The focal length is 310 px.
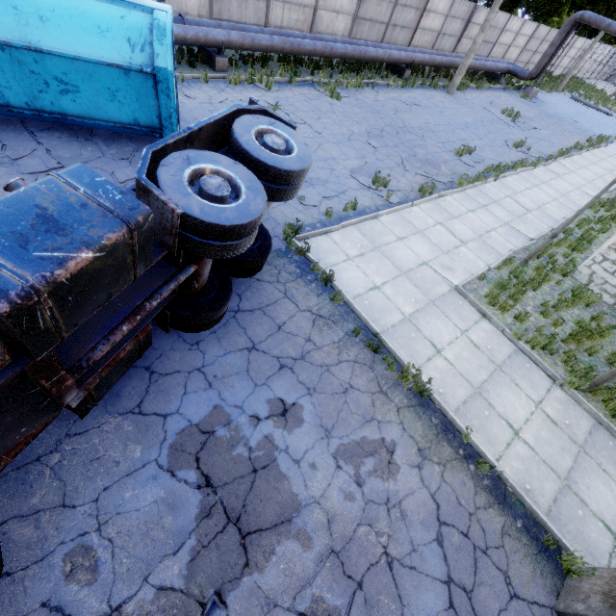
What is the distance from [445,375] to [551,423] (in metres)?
2.34

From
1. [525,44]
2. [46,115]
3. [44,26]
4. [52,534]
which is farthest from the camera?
[525,44]

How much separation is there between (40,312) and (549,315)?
1017 centimetres

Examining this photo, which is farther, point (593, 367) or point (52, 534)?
point (593, 367)

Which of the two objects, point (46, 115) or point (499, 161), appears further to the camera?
point (499, 161)

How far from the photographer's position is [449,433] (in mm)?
5516

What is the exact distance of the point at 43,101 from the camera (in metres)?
6.87

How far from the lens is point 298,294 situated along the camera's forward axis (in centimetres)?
659

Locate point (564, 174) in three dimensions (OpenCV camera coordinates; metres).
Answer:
(13.23, -6.87, 15.88)

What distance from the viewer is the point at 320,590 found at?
3777 mm

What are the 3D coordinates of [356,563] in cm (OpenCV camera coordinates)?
(64, 337, 406)

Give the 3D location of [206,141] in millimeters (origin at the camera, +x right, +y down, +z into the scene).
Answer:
(-1480, -2433, 4488)

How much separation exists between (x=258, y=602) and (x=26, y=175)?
29.1 ft

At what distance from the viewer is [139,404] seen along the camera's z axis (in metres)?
4.54

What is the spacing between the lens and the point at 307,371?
555 centimetres

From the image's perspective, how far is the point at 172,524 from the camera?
12.6ft

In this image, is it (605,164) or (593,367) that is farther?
(605,164)

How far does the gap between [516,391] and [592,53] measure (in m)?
57.4

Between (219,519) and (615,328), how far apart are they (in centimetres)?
1067

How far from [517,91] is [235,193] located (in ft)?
109

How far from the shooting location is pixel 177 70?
11773 millimetres

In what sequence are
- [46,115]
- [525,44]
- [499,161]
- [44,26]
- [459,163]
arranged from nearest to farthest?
1. [44,26]
2. [46,115]
3. [459,163]
4. [499,161]
5. [525,44]

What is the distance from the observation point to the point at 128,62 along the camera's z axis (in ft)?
21.5
